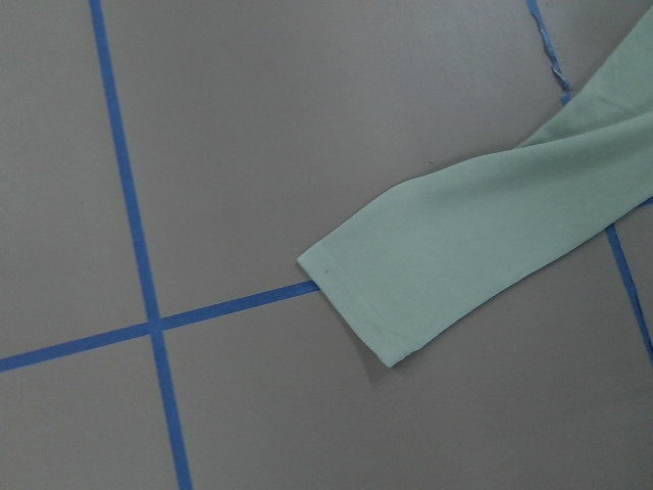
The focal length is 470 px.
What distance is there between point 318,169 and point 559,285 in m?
0.233

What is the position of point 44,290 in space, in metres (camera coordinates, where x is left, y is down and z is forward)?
(0.225, 0.034, 0.378)

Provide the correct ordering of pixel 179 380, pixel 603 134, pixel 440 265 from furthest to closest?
pixel 603 134 → pixel 440 265 → pixel 179 380

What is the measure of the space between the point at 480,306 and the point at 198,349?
23.7 centimetres

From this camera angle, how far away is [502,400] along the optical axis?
1.288 feet

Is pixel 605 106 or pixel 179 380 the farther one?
pixel 605 106

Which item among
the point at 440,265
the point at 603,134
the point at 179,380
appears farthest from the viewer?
the point at 603,134

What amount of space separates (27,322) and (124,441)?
4.79 inches

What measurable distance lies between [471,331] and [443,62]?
0.807ft

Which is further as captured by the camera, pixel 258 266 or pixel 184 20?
pixel 184 20

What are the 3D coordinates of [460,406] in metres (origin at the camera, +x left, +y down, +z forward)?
(-0.110, 0.130, 0.389)

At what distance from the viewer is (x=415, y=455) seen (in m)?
0.380

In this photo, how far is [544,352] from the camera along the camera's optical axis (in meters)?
0.402

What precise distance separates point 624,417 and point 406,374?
7.49 inches

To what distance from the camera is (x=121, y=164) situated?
400 millimetres

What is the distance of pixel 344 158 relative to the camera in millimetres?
417

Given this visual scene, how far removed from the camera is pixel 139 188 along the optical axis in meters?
0.398

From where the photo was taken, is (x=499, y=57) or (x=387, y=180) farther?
(x=499, y=57)

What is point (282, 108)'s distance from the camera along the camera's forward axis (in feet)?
1.379

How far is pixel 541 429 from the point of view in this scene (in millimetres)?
391

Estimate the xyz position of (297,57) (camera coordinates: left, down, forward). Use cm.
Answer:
(2.7, -17.2, 43.0)

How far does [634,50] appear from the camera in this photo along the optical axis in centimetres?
46.0

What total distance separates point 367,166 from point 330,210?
0.052 m
